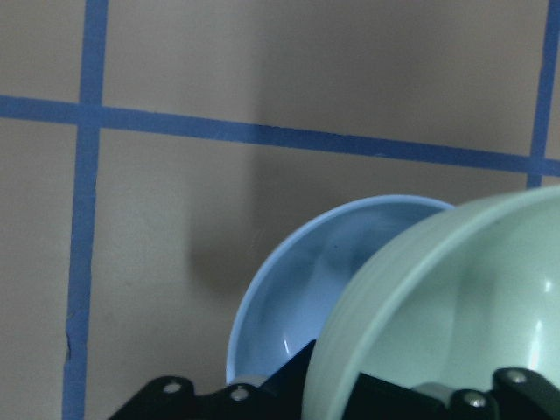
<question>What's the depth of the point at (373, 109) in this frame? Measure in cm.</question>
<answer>21.3 cm</answer>
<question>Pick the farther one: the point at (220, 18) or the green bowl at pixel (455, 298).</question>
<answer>The point at (220, 18)</answer>
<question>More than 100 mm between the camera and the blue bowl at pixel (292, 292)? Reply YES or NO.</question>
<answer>YES</answer>
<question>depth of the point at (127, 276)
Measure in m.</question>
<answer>0.198 m</answer>
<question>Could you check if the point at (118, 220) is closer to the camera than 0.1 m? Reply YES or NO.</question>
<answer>NO</answer>
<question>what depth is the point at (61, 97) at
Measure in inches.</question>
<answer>7.3 in</answer>
